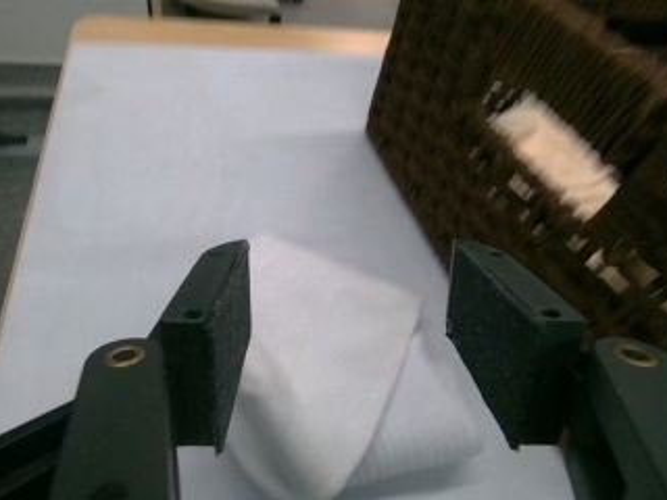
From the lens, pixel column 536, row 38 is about 17.1 cm away.
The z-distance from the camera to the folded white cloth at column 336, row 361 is 18.2 cm.
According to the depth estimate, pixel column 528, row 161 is 18.7 cm from the camera.
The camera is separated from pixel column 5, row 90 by 128.1 cm.
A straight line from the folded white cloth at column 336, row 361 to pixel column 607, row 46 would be 14.3 cm long.
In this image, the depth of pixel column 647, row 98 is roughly 13.8 cm.
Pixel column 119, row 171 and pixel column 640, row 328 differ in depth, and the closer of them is pixel column 640, row 328.
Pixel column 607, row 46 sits 14.9 cm from the camera.
